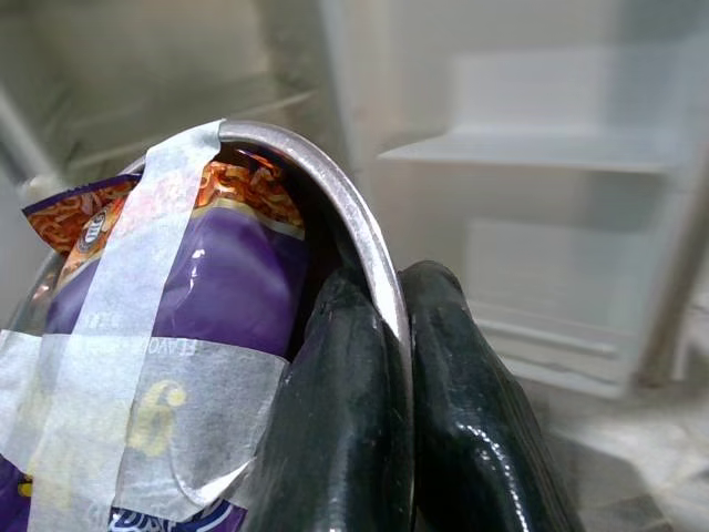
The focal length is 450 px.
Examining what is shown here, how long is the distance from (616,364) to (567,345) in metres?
0.063

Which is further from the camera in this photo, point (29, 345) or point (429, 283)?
point (29, 345)

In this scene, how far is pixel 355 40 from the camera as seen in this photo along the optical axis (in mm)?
486

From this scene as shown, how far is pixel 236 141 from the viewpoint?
0.381 feet

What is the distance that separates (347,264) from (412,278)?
0.059 feet

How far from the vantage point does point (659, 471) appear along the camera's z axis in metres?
0.816

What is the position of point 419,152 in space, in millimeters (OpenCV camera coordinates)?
(79, -136, 548)

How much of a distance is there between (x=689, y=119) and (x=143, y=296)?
1.638 ft

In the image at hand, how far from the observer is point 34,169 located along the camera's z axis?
531 mm

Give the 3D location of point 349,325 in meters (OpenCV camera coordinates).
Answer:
(-0.001, 0.010, 0.069)

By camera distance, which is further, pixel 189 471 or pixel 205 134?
pixel 205 134

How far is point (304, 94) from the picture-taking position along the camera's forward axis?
1.917ft

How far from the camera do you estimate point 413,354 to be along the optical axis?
0.228ft

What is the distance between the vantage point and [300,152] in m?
0.107

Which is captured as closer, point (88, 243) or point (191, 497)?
point (191, 497)

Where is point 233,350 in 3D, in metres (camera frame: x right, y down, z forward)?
(-0.026, 0.019, 0.096)

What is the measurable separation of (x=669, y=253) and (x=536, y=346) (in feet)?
0.732

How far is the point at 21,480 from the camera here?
10.6cm

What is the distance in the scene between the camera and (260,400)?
0.310 ft

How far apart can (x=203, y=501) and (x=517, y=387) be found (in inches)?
2.52

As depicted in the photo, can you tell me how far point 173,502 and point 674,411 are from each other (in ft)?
3.549
